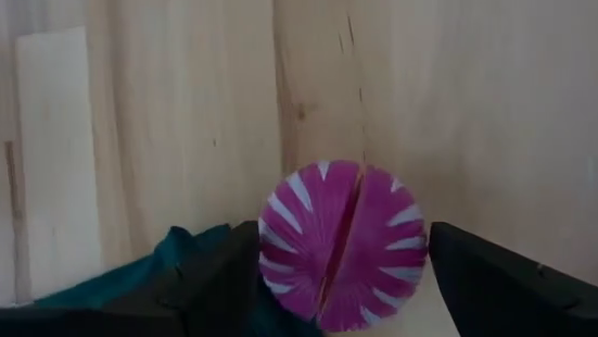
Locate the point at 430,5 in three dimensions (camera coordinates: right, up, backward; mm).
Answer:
(51, 62, -134)

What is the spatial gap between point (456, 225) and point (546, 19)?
3.22 inches

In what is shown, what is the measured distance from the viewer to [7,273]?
18.5 cm

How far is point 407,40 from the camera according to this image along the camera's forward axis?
13.6 cm

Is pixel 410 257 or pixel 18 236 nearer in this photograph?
pixel 410 257

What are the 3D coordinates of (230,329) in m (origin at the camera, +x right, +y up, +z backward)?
(-0.016, -0.037, -0.081)

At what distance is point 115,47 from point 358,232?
0.145 meters

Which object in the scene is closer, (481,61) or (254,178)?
(481,61)

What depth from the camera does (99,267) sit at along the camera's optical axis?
17.1 cm

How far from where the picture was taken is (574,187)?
0.122 meters

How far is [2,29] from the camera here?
0.609ft

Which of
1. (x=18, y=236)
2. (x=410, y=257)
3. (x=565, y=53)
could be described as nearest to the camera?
(x=410, y=257)

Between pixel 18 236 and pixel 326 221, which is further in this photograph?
pixel 18 236

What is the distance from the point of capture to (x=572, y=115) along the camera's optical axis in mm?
122

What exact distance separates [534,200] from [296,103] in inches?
3.87

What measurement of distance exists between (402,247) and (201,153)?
97mm

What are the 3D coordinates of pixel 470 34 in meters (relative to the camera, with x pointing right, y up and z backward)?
(0.065, 0.050, -0.131)

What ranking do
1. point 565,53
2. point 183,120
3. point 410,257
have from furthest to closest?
point 183,120
point 565,53
point 410,257

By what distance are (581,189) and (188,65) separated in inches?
6.48

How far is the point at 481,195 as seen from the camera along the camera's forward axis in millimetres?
129

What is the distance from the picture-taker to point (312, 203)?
0.105m

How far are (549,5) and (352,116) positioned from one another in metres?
0.081

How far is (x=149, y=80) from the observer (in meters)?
0.165
